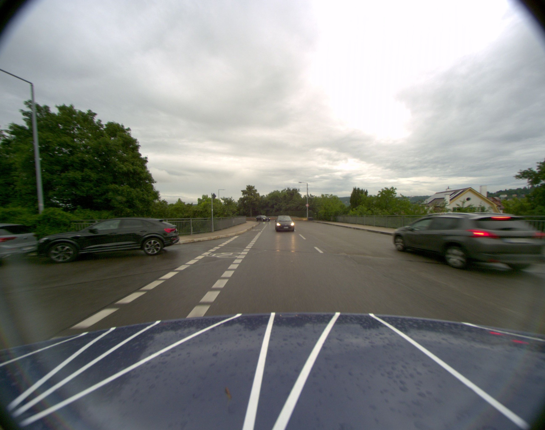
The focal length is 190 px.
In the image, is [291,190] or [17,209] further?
[291,190]

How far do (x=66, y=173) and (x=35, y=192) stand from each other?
180 cm

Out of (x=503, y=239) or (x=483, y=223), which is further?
(x=483, y=223)

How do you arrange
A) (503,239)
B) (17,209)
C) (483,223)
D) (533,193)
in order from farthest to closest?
(533,193), (17,209), (483,223), (503,239)

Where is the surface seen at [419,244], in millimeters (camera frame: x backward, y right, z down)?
(-6535, 5002, 945)

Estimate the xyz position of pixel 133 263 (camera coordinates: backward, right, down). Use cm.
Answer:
(-707, -519, 171)

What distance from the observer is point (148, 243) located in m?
7.63

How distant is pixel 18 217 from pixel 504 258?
1839 centimetres

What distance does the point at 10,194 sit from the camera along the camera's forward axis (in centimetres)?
1152

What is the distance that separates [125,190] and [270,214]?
4707cm

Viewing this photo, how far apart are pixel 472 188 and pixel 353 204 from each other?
62.3 feet

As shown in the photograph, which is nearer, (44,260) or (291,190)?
(44,260)

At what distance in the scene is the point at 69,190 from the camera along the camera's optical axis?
10811 mm

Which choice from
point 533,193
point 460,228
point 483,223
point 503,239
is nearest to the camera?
point 503,239

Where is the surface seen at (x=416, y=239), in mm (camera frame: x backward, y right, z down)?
(-6846, 5091, 806)

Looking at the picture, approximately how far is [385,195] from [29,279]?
35878mm

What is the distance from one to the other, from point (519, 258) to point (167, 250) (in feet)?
38.3

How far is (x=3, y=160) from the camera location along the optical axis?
426 inches

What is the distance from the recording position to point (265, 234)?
16932 millimetres

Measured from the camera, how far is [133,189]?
15.0 metres

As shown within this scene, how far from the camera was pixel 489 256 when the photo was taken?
14.8 ft

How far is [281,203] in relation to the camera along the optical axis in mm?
56374

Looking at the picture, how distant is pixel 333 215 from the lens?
3523cm
